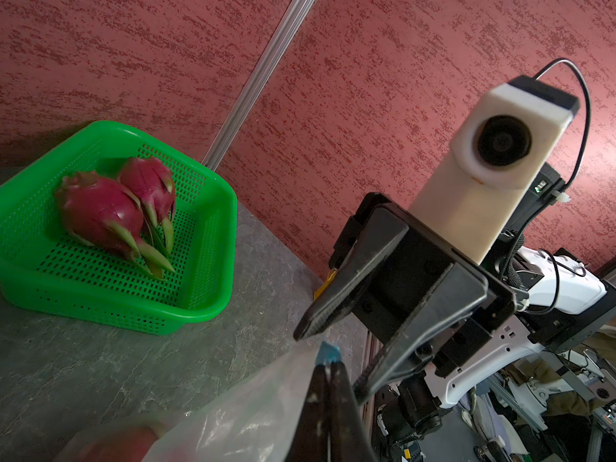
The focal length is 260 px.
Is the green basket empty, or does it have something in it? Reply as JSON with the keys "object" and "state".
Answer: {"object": "green basket", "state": "has something in it"}
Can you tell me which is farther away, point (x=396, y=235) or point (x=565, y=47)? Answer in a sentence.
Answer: The farther one is point (x=565, y=47).
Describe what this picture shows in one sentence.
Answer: A robot arm with a two-fingered gripper and a camera is over a grey surface, near a green basket holding two dragon fruits and a translucent plastic bag, with a reddish textured wall behind.
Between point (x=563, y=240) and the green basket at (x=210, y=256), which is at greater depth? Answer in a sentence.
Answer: The farther one is point (x=563, y=240).
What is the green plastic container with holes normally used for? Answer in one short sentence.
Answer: It is normally used for holding, washing or draining food.
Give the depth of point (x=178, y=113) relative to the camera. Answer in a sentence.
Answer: That's 62.7 cm.
